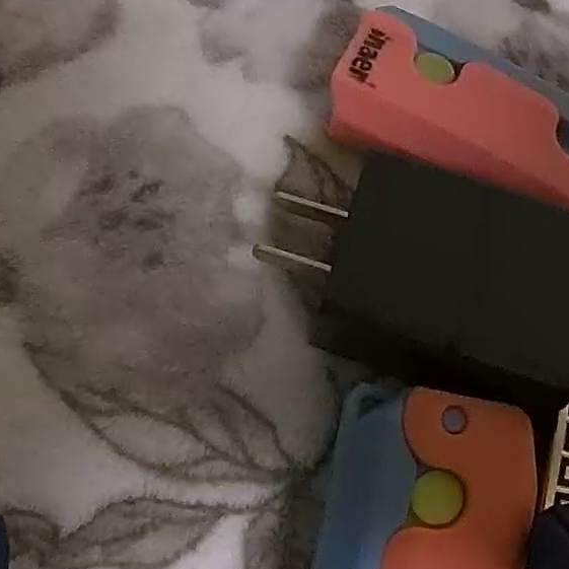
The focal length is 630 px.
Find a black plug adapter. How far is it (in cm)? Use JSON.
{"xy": [455, 282], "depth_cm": 11.1}
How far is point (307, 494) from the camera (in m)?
0.128
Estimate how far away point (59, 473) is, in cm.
12.6
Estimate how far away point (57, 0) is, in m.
0.155
